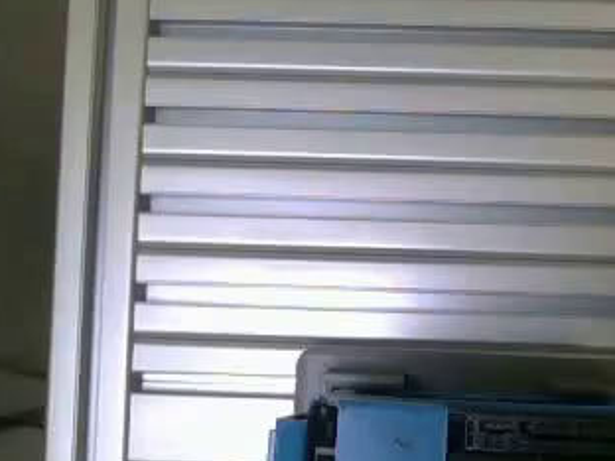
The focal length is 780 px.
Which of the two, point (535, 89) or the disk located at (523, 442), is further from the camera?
point (535, 89)
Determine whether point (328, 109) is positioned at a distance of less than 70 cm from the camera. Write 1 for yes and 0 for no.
1
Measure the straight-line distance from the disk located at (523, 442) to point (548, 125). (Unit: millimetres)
197 mm
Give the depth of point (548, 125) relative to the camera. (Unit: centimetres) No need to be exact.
34 cm
